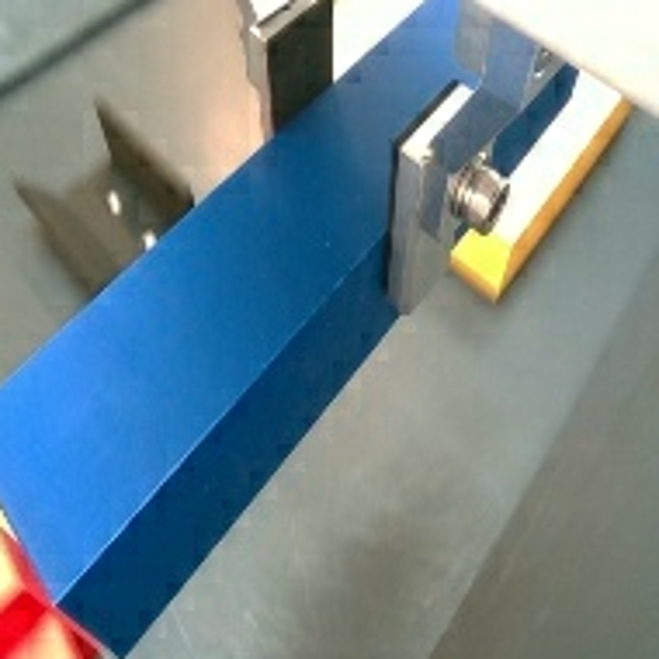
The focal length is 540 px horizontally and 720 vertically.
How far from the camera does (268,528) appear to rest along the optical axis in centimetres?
33.5

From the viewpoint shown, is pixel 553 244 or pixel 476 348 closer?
pixel 476 348

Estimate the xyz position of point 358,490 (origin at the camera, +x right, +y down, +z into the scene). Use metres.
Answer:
(0.019, 0.077, 0.346)

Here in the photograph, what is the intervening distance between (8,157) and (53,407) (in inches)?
18.71

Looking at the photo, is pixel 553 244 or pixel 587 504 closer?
pixel 587 504

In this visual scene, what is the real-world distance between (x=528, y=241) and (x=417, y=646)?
228 mm

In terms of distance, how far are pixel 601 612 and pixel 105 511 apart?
24.2cm

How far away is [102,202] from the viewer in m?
0.450

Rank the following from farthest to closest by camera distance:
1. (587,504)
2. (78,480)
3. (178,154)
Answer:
(178,154) > (587,504) > (78,480)

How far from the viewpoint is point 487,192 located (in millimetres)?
104

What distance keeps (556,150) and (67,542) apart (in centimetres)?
40.2

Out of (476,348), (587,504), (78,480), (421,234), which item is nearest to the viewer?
(78,480)

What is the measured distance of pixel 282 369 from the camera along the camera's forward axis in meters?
0.105

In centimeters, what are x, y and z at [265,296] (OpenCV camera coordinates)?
(-1.3, -0.5, 10.8)

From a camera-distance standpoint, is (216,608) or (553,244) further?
(553,244)

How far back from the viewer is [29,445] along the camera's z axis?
0.094 m

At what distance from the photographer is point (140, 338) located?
104 mm

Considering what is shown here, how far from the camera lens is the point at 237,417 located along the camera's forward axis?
0.327 ft

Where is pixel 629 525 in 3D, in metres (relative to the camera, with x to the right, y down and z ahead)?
(0.152, 0.074, 0.273)

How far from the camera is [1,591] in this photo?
0.737 feet

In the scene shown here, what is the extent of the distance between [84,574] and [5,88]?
0.561 metres

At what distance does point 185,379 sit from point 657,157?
0.510 meters

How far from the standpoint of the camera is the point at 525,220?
37.4cm
